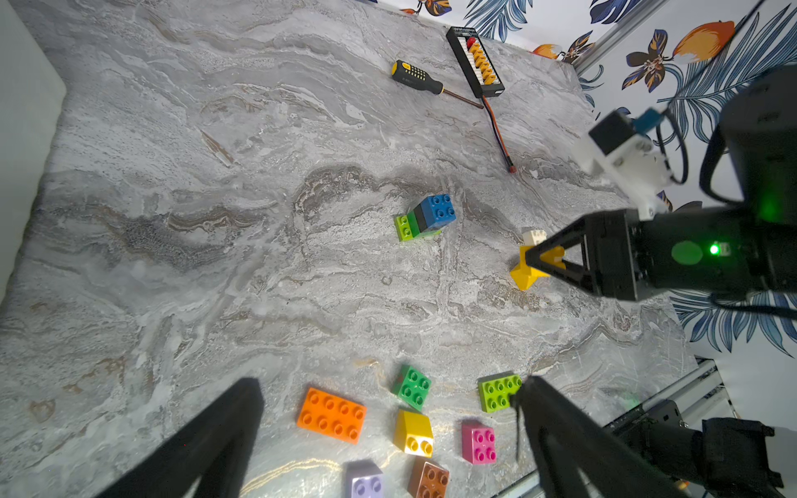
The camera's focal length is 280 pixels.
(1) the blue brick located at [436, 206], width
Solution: ~3.9 cm
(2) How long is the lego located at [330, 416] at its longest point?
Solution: ~6.2 cm
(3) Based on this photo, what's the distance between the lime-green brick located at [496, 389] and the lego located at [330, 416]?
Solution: ~20.9 cm
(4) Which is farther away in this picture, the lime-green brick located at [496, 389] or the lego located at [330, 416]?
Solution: The lime-green brick
